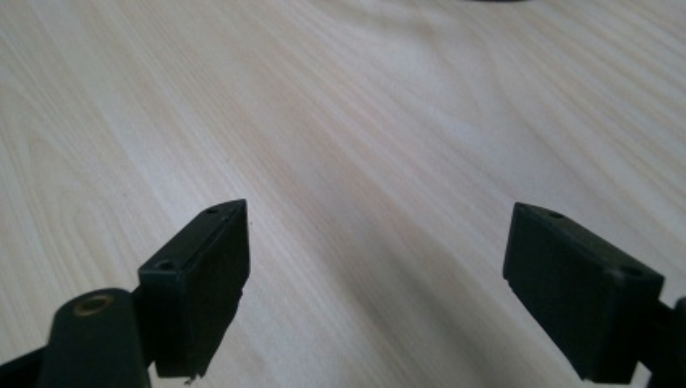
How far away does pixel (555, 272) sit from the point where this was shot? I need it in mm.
77

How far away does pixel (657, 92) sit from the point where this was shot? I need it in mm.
139

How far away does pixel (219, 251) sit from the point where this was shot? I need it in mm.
78

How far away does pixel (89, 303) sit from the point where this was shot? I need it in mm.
63

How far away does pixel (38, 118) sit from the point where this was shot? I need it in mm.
184

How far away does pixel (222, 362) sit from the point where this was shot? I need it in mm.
144

